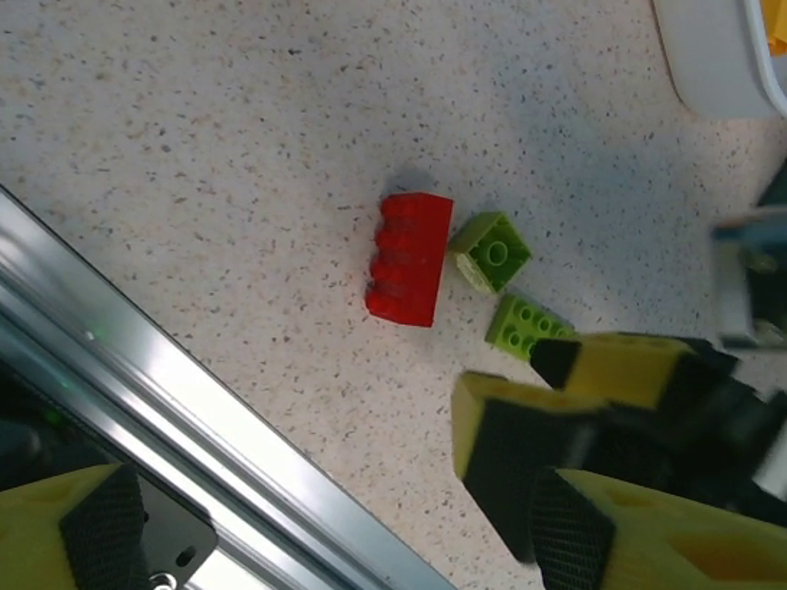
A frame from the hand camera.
In the wrist camera's frame, what's the left/right, up/down and forward/back translation from the small green lego at pixel x=490, y=251 to the small lime-green lego at pixel x=522, y=323? (in mm) A rough figure will do.

right by 24 millimeters / down by 40 millimeters / forward by 20 millimeters

Does the small green lego at pixel x=490, y=251 measure under 50 millimeters across? Yes or no?

yes

